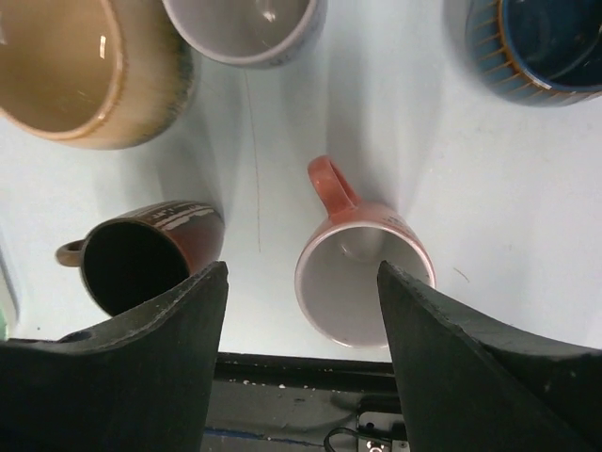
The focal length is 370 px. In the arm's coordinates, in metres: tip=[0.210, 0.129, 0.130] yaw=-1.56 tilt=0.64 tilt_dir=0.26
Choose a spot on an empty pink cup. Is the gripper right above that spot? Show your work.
Empty pink cup: at (362, 283)
Going straight down, the gripper lands at: (313, 248)
Error right in the image: about 0.023 m
Error up in the image: about -0.043 m
Image right, in the arm's axes = (cos(yaw), sin(yaw)) = (cos(-1.56), sin(-1.56)) = (0.011, -1.000)
Image up, in the arm's axes = (-sin(yaw), cos(yaw)) = (1.000, 0.011)
Move = error right * image right + error up * image up = 0.023 * (0.011, -1.000) + (-0.043) * (1.000, 0.011) = (-0.043, -0.023) m
Goal = tip + move = (0.210, 0.129) + (-0.043, -0.023) = (0.167, 0.106) m
Length of the move = sqrt((-0.043)^2 + (-0.023)^2) = 0.049 m
Lined up (within 0.02 m)? 0.049 >= 0.02, so no
